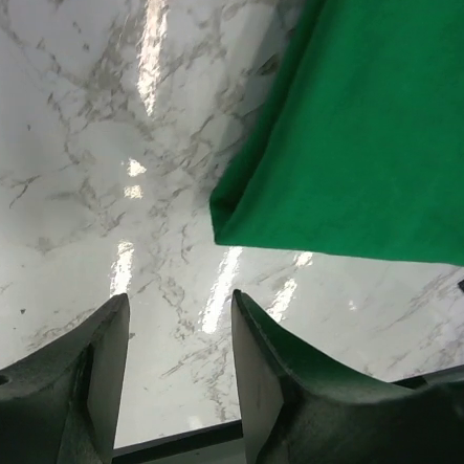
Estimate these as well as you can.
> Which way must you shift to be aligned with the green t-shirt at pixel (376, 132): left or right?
Right.
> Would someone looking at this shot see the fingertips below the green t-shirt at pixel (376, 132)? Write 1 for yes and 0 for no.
1.
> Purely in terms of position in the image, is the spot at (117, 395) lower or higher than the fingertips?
Lower.
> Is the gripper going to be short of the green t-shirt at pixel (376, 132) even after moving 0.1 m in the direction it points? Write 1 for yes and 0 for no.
0
